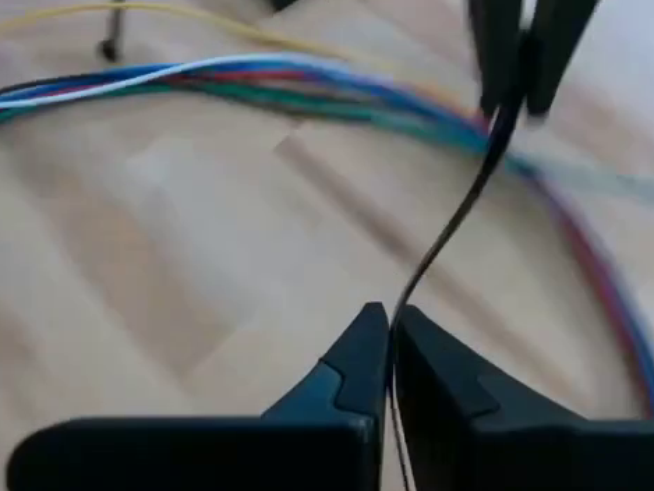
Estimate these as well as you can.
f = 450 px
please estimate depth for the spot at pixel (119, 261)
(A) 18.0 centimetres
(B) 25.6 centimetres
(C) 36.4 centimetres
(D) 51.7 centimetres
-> A
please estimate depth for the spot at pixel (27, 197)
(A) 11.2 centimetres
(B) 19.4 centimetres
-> B
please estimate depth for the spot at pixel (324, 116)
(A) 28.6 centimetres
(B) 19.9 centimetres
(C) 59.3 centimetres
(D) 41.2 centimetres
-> B
